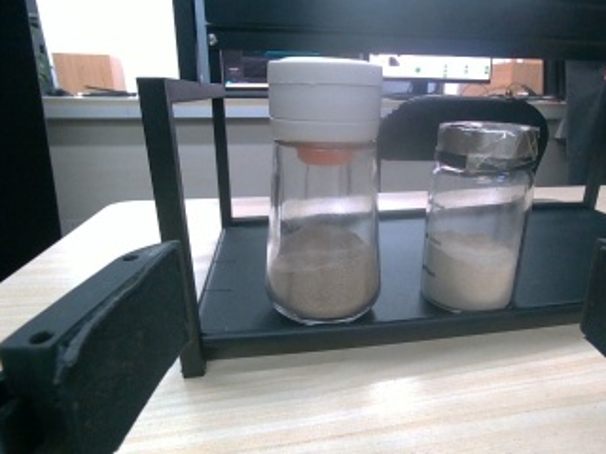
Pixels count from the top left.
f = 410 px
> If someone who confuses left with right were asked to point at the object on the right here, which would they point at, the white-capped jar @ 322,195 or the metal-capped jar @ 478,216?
The white-capped jar
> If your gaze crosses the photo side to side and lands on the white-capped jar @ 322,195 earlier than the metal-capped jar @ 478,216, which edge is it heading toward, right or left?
Right
